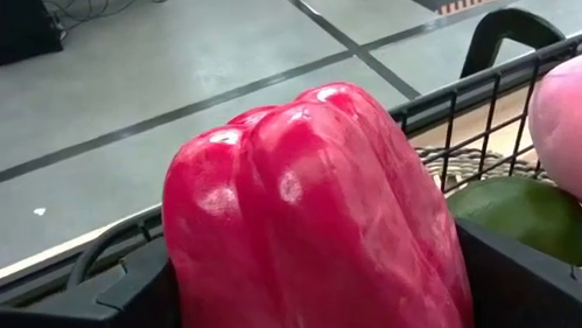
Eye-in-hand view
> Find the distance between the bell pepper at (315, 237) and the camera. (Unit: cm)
6.9
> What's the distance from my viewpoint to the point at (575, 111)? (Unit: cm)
15.7
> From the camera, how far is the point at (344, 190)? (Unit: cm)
7.0
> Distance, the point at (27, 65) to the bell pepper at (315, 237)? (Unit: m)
2.527
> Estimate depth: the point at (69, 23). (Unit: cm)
239.5
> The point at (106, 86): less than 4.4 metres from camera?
Yep
